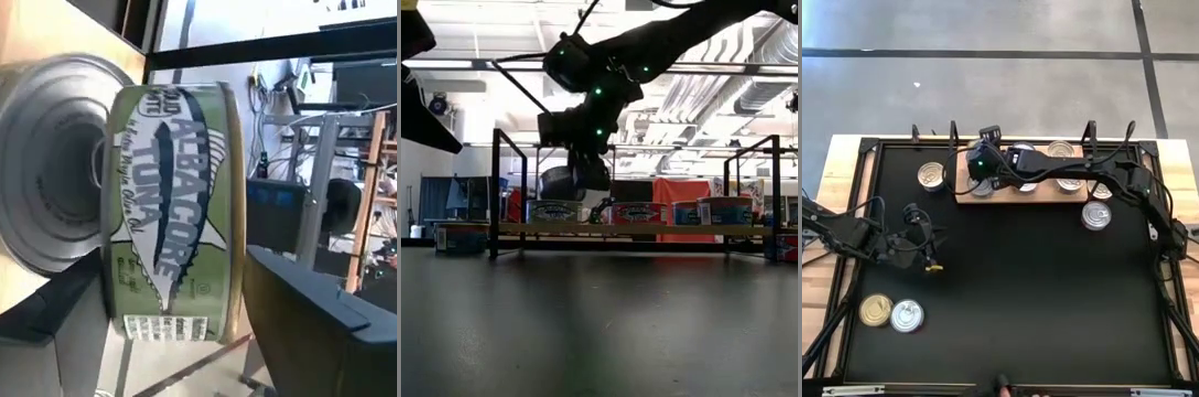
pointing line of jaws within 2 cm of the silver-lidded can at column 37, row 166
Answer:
no
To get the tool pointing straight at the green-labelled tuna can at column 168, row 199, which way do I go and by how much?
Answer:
left by 0.5 cm, up by 2.4 cm
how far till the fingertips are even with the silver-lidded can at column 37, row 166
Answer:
approximately 0.6 cm
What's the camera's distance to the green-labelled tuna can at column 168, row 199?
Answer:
approximately 9.0 cm
